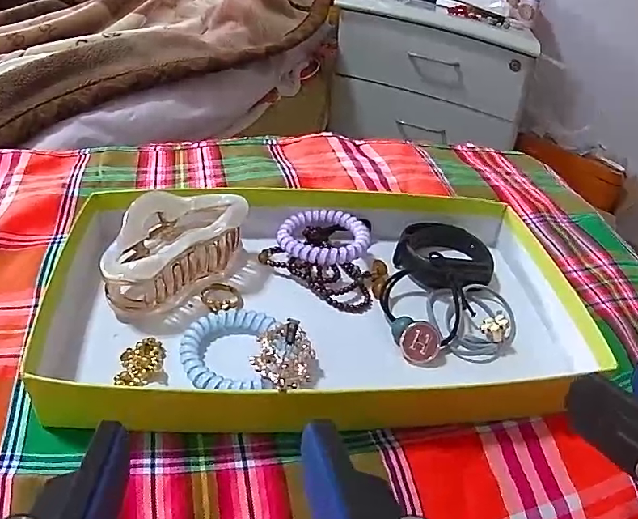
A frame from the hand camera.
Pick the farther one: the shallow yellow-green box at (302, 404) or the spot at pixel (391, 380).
spot at pixel (391, 380)

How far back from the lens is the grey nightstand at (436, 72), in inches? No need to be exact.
36

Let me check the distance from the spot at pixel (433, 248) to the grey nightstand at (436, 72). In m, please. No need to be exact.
0.69

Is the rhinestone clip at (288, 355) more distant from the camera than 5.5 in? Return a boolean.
True

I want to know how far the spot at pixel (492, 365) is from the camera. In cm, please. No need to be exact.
25

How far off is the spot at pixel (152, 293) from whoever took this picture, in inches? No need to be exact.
9

